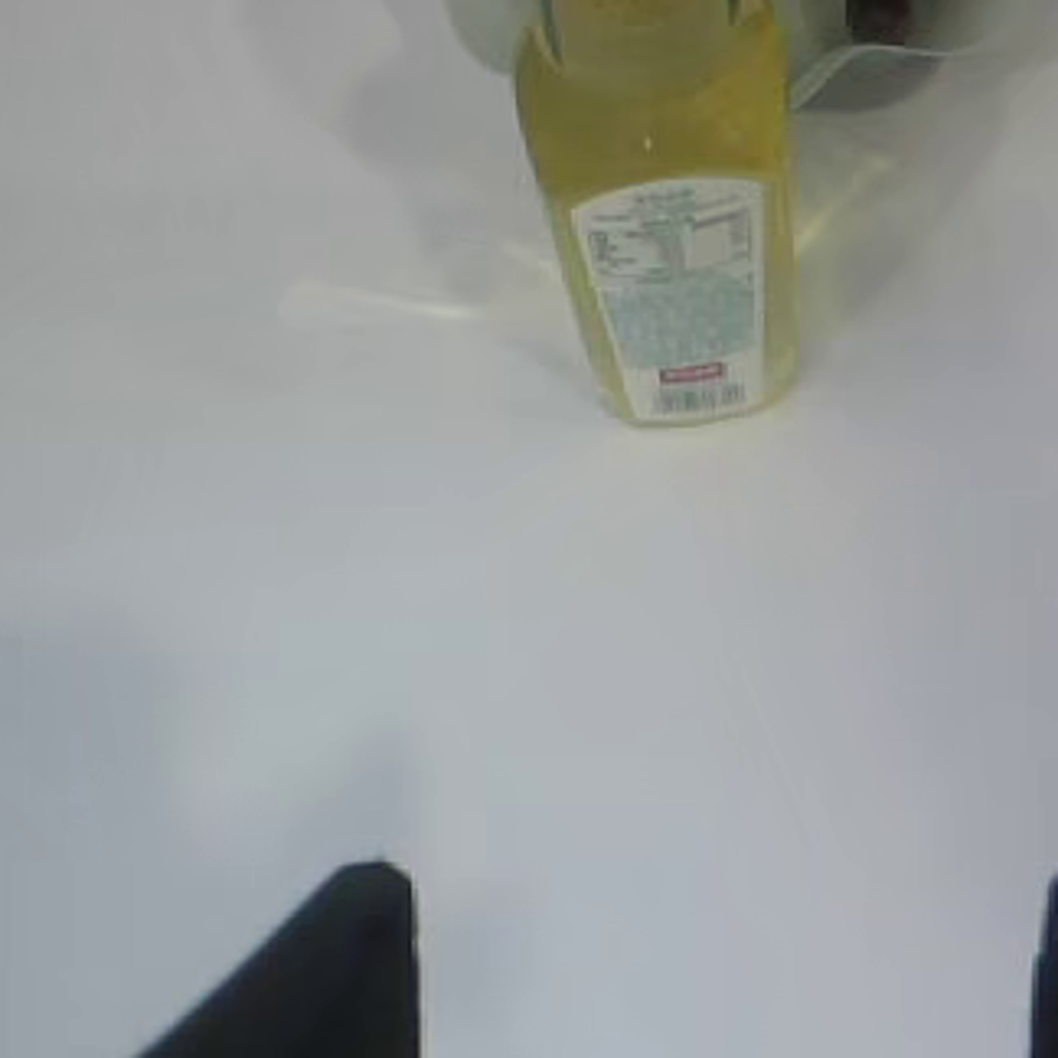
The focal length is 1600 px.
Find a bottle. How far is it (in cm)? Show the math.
Location: (651, 128)
Edges: (520, 127), (787, 108)
Size in pixels = sqrt((787 - 520)^2 + (127 - 108)^2) = 268 px
Actual size: about 5.8 cm
Distance from the camera = focal length * actual size / size in pixels = 1600 * 5.8 / 268 = 34.6 cm
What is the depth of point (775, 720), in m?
0.432
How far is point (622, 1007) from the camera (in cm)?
40.9
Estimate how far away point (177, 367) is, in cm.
48.0
